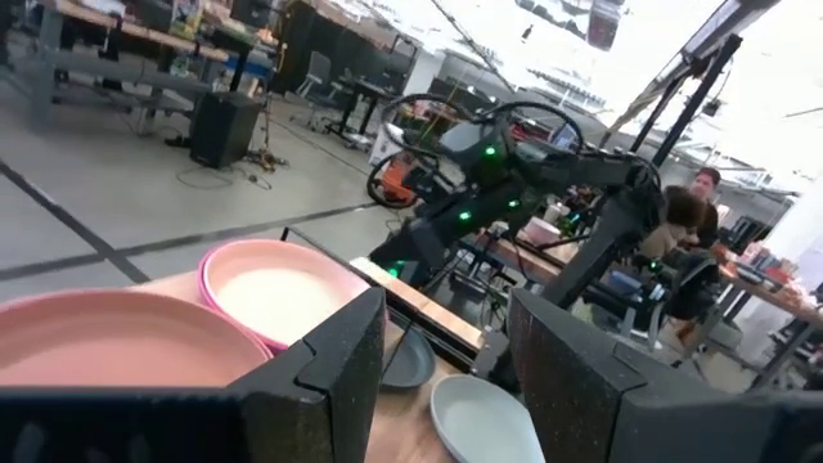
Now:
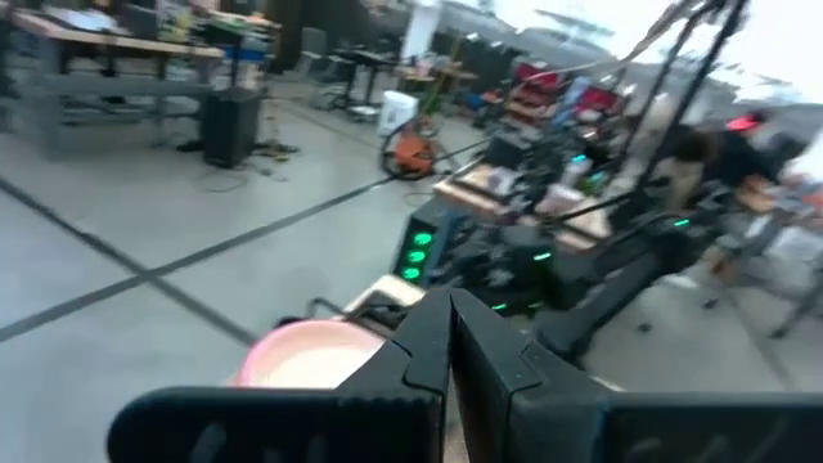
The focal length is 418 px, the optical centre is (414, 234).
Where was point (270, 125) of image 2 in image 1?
[263, 135]
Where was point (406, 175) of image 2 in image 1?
[391, 203]
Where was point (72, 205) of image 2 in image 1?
[44, 175]
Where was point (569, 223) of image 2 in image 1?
[546, 252]
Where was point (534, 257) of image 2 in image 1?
moved
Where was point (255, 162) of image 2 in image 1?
[242, 167]
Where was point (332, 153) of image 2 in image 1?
[320, 172]
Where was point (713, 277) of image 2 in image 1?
[678, 341]
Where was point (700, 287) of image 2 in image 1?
[665, 349]
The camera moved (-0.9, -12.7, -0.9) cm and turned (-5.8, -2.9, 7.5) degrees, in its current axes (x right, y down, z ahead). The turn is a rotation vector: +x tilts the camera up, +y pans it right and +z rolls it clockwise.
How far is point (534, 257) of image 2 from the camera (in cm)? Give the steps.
In image 1: it moved, so can't triangulate
Depth by eye ≈ 56.2 cm
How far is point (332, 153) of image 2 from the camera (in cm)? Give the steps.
In image 1: (320, 172)
Lens distortion: small
Without the rotation = (320, 172) rotated by (5.8, 2.9, -7.5) degrees = (330, 141)
Disparity in y = 141 - 153 = -12 px
Pixels from centre = 141 - 234 = -93 px
Depth = (focal length * move down - pixels from centre * move ahead) / disparity = (418 * (-12.7) - (-93) * (-0.9)) / (-12) = (-5308.6 - 83.7) / (-12) = -5392.3 / (-12) = 449.4 cm
